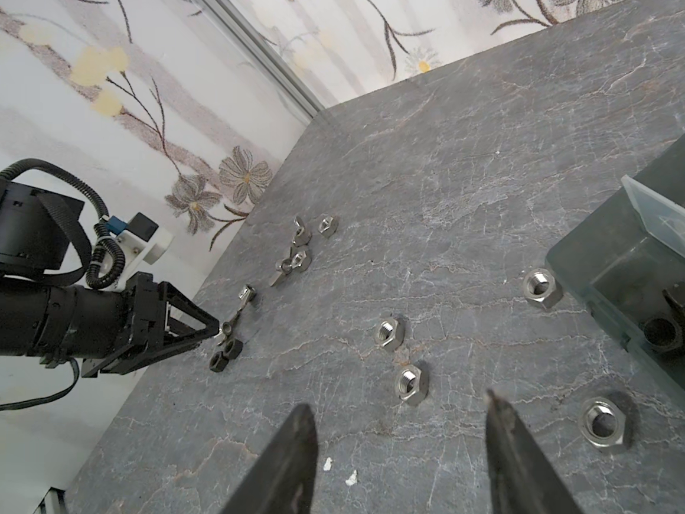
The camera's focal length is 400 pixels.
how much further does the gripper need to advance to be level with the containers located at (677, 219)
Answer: The forward offset of the containers located at (677, 219) from the gripper's fingertips along the tool axis is 12.3 cm.
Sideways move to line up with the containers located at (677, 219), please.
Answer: The left-right offset of the containers located at (677, 219) with respect to the end effector is 15.1 cm to the right.
